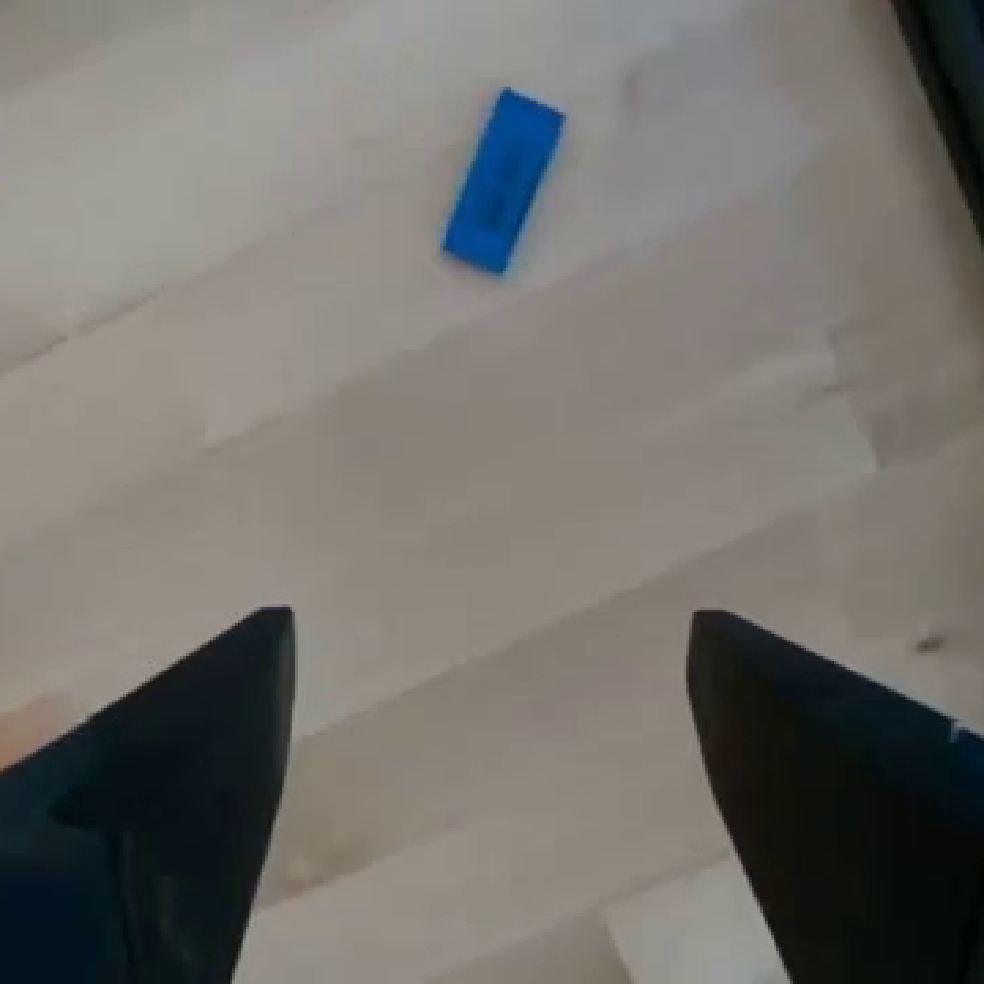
To reach the small blue block, the hand has to go right.
Viewed through the wrist-mounted camera, the small blue block is displaced vertically from the gripper's boresight by 6.5 centimeters up.
Counting only the direction the gripper points, the small blue block is ahead of the jaw tips by 17.8 centimeters.
